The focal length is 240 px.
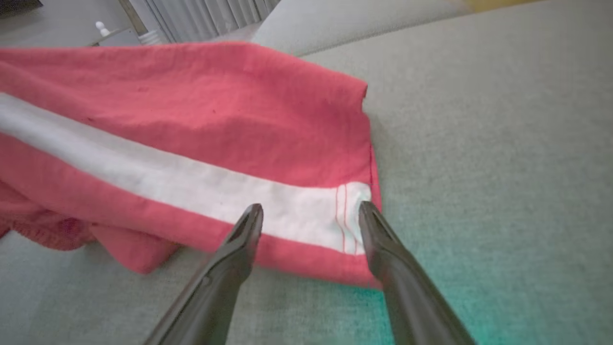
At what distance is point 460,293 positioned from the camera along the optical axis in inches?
3.73

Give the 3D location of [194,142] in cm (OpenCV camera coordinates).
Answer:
(-6.6, -2.9, 13.8)

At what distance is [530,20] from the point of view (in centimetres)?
22.1

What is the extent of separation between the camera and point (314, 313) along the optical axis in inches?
4.20

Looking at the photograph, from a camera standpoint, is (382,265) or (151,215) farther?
(151,215)

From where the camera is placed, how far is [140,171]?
12.7 cm

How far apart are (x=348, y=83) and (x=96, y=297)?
0.203 meters

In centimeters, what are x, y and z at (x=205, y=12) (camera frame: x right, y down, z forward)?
(-133.6, -237.5, 305.9)

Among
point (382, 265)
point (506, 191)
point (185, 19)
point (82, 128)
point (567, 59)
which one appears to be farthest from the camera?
point (185, 19)

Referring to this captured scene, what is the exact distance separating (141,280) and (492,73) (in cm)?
27.9

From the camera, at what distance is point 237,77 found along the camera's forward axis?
0.157m

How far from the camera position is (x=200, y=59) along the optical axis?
159 millimetres

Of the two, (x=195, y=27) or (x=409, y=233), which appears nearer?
(x=409, y=233)

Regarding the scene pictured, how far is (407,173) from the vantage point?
133mm

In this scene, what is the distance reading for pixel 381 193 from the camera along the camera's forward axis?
130 millimetres

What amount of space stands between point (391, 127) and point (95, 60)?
207 millimetres

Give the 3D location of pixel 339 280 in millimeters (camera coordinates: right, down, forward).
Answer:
(15, 40, 107)

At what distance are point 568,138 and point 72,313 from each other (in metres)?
0.310

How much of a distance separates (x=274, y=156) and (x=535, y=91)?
17.3 cm

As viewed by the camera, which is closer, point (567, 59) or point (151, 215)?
point (151, 215)

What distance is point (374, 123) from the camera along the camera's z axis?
166 millimetres

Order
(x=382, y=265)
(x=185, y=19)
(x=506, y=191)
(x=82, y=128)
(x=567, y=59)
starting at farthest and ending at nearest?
(x=185, y=19) > (x=567, y=59) > (x=82, y=128) > (x=506, y=191) > (x=382, y=265)

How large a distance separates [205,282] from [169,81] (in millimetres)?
150
